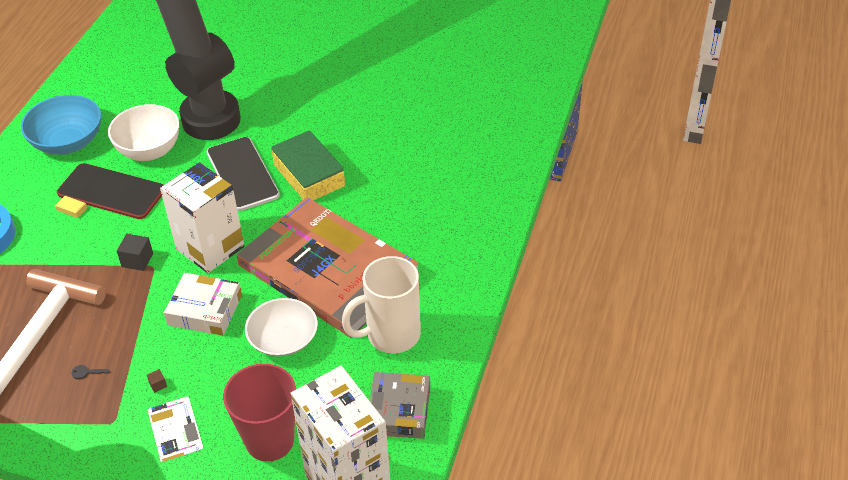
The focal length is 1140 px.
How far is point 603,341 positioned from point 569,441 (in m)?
0.298

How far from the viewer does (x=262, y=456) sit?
1.405 metres

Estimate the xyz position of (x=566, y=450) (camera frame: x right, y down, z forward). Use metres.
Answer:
(0.314, 0.464, 2.515)

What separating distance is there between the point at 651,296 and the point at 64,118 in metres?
1.530

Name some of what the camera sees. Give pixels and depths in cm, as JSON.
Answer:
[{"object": "cup", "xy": [261, 403], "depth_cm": 143.0}, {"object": "hammer", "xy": [45, 315], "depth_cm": 155.4}]

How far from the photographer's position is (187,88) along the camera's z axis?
5.767 feet

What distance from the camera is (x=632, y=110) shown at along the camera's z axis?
3.290 m

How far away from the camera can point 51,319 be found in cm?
156.1

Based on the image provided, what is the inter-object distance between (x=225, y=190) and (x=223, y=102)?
0.966 ft

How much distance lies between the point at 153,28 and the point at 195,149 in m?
0.343

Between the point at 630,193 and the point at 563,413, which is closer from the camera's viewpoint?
the point at 563,413

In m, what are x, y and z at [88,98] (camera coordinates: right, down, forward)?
(-0.539, -0.228, 1.836)

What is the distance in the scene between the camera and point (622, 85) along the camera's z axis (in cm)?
336.7

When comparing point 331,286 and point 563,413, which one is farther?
point 563,413

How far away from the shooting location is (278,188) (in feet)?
5.733

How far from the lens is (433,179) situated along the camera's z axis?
5.753 ft

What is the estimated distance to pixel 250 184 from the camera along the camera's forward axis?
1.743m

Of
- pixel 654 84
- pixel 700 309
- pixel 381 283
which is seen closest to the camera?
pixel 381 283
